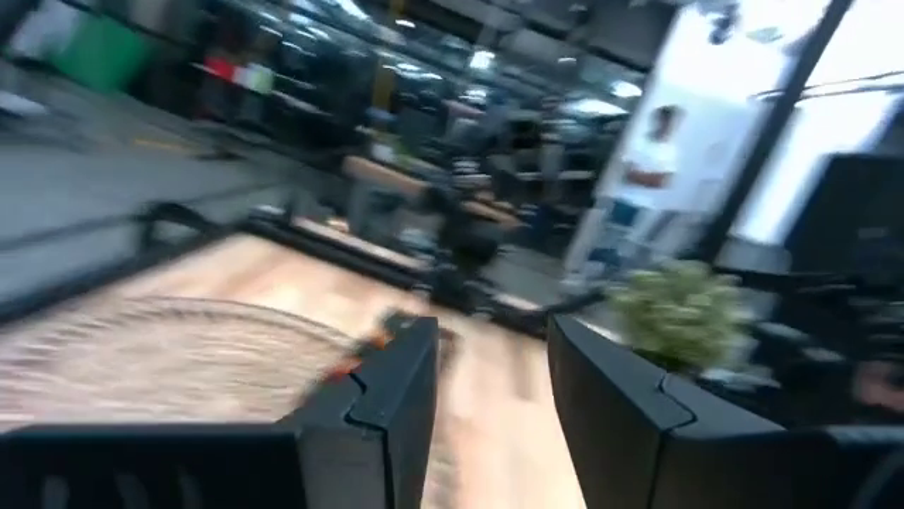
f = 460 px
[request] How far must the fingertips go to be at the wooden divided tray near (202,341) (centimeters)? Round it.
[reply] 41 centimetres.
